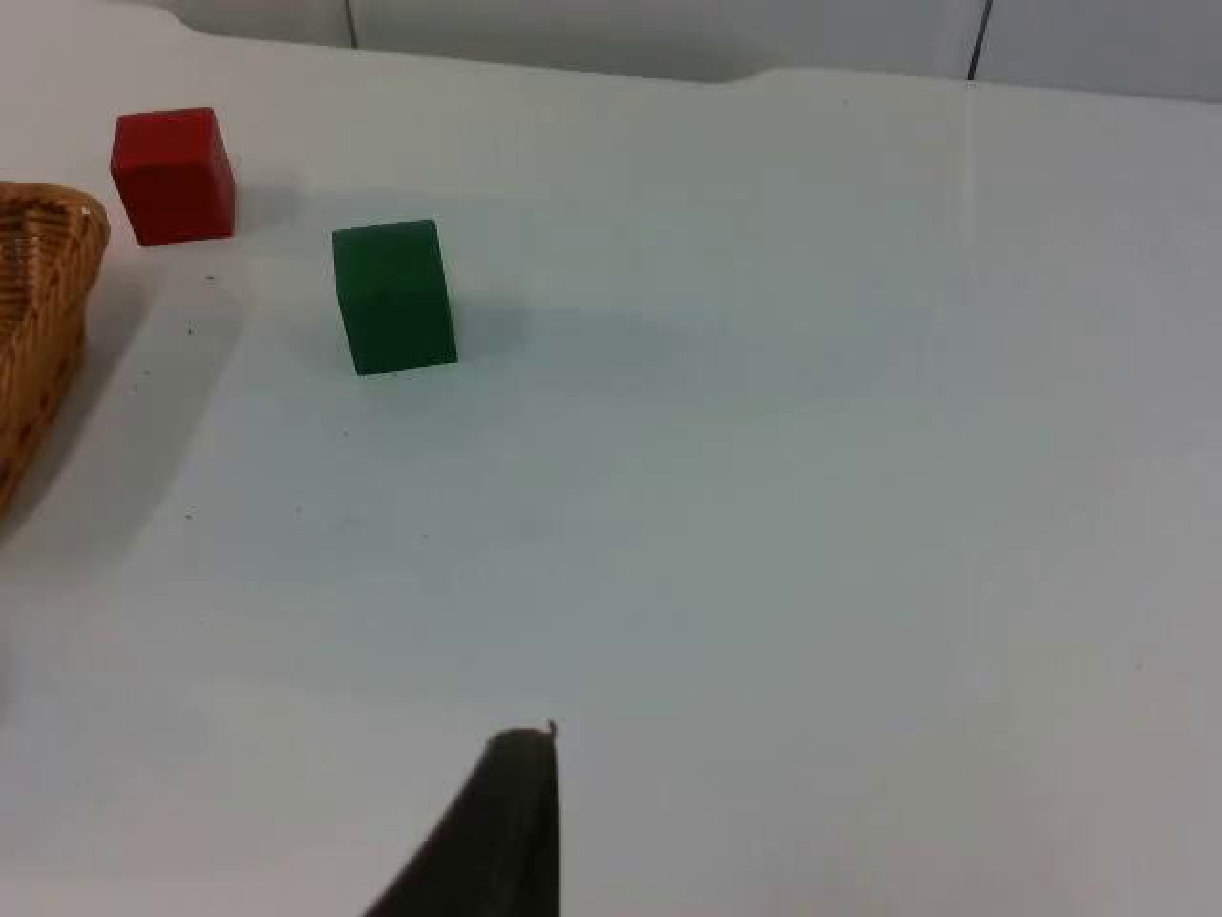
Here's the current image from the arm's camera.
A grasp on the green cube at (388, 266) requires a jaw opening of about 47mm.
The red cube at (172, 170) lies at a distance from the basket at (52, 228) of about 71mm.
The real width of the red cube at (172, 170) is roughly 58mm.
